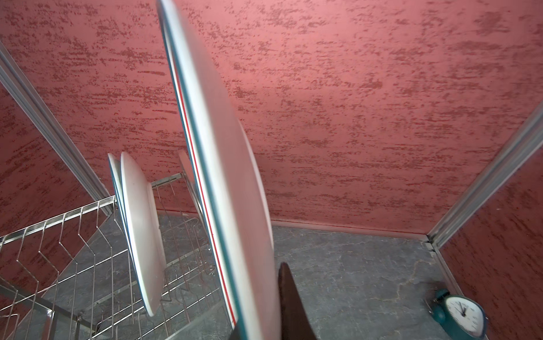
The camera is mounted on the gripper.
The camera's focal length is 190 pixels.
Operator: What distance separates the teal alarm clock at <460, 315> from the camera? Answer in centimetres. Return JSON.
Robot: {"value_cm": 46.4}
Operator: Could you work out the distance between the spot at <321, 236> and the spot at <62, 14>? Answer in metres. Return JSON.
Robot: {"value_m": 0.822}
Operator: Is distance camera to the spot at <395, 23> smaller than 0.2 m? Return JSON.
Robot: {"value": false}
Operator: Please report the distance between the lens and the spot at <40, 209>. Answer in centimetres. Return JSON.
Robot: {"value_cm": 54.7}
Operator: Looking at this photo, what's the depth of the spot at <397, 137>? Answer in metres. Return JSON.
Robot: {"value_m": 0.473}
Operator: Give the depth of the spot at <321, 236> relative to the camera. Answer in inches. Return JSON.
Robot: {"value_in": 26.3}
